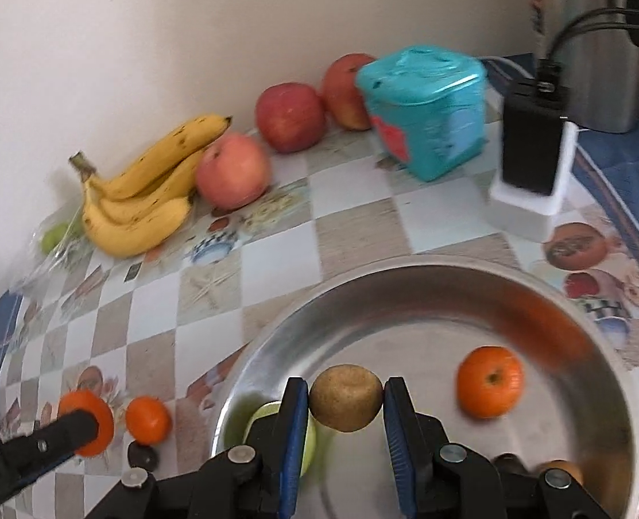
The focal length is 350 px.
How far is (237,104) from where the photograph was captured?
396 mm

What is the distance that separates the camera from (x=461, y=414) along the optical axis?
166 mm

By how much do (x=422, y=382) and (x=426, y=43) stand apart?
14.79 inches

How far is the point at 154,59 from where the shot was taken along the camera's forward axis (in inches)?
13.22

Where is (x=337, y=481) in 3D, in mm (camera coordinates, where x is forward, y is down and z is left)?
(169, 123, -8)

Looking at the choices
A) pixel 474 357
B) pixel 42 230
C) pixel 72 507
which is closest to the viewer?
pixel 474 357

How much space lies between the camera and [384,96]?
222mm

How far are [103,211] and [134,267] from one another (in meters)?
0.095

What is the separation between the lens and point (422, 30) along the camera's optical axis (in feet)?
1.109

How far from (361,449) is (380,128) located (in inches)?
9.17

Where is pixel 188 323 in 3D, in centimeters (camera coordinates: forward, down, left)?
(27.4, 5.1, 10.9)

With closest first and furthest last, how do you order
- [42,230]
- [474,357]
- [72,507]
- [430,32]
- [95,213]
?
[474,357]
[72,507]
[430,32]
[95,213]
[42,230]

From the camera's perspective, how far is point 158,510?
0.193ft

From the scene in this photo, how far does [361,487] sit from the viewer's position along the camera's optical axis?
163 mm

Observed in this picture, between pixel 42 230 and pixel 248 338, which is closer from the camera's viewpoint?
pixel 248 338

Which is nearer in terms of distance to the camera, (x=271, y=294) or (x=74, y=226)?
(x=271, y=294)

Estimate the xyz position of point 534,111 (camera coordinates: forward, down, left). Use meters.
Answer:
(0.150, -0.082, -0.111)

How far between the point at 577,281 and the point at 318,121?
0.886ft

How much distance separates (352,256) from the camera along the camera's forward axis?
252 millimetres

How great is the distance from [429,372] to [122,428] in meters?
0.253

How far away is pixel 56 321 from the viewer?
0.374 meters

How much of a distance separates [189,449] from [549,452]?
230 mm
